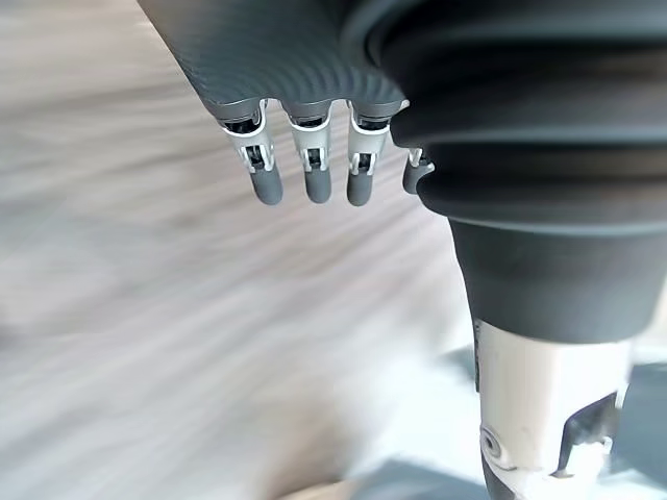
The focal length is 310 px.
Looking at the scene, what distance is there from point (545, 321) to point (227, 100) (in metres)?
0.110

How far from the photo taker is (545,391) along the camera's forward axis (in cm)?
7.3

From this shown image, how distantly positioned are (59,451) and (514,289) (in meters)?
0.278

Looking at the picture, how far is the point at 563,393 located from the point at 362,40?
8.9 centimetres

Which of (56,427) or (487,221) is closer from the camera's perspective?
(487,221)

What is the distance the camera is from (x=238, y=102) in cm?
10.5

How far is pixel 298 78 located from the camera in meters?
0.087

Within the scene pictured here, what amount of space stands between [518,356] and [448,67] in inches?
2.50

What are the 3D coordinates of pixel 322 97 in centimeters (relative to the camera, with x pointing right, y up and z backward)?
(-0.6, 4.9, -9.6)

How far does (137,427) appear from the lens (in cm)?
22.1

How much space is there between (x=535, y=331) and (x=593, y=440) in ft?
0.111

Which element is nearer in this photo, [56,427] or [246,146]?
[246,146]

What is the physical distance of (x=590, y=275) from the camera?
0.060 meters

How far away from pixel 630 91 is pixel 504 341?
0.176 ft

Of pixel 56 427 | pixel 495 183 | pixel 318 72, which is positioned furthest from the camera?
pixel 56 427

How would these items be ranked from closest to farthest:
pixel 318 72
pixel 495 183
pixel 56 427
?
1. pixel 495 183
2. pixel 318 72
3. pixel 56 427

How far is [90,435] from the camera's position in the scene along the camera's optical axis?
0.681 feet

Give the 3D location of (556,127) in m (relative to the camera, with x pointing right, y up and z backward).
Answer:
(0.033, 0.021, -0.049)

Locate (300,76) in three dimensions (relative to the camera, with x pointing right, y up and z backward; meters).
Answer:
(-0.011, 0.049, -0.085)

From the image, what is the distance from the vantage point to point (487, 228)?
0.066 meters

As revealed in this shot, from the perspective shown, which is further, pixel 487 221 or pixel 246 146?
pixel 246 146

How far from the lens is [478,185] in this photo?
0.060 m

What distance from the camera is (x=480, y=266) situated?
74mm
